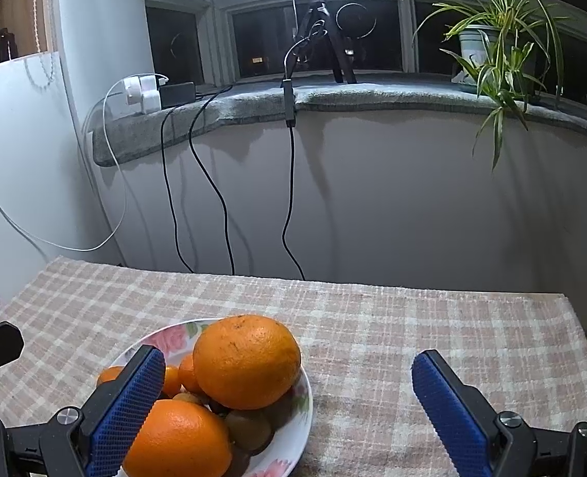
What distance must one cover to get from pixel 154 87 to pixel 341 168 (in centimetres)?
36.8

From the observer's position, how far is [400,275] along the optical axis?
536mm

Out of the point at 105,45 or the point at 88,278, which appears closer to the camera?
the point at 88,278

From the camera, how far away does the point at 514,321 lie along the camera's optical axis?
266 mm

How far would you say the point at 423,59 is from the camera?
0.94 m

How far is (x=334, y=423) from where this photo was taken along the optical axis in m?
0.21

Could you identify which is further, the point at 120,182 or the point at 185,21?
the point at 185,21

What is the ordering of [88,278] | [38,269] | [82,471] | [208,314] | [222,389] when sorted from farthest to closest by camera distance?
[38,269] → [88,278] → [208,314] → [222,389] → [82,471]

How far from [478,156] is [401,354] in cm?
31.7

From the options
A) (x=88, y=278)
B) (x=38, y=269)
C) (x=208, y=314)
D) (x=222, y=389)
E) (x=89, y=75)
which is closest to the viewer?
(x=222, y=389)

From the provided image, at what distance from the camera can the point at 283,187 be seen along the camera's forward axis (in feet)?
1.66

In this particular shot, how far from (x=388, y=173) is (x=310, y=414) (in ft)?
1.20

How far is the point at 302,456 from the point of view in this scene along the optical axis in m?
0.19

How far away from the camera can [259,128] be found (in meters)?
0.46

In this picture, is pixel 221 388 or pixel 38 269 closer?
pixel 221 388

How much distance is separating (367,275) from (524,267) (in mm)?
302

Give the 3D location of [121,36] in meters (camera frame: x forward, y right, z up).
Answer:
(0.586, -0.418, 0.514)

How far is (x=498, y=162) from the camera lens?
0.39 m

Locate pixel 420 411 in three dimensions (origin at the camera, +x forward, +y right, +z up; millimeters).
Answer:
(207, 101, -133)

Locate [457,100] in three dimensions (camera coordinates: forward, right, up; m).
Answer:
(0.366, 0.225, 0.194)

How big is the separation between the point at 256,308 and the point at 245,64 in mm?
1152

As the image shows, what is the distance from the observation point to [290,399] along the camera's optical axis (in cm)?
20.6

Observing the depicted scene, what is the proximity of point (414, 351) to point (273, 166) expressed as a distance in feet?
1.13
